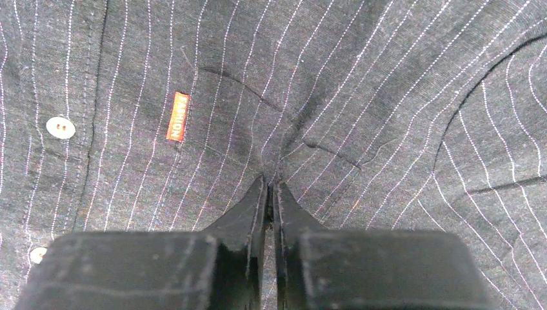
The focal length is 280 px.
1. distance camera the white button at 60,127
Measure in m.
Around 0.14 m
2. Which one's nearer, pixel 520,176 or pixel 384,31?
Pixel 384,31
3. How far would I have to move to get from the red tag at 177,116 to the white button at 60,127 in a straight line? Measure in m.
Around 0.06 m
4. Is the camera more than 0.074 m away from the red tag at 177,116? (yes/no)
Yes
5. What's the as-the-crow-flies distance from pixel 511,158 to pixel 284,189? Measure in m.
Around 0.12 m
